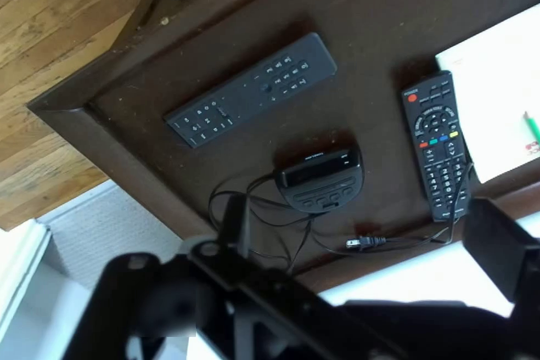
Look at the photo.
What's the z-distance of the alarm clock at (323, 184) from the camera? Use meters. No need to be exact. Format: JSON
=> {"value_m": 0.43}
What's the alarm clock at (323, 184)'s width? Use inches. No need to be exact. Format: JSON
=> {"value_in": 4}
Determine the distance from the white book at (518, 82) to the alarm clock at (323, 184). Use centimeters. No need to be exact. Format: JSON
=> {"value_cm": 22}
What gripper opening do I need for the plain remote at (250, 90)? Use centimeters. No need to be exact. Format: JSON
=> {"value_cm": 4}
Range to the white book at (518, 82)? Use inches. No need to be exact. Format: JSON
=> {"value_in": 16}
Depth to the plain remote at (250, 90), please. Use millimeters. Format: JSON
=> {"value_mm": 377}
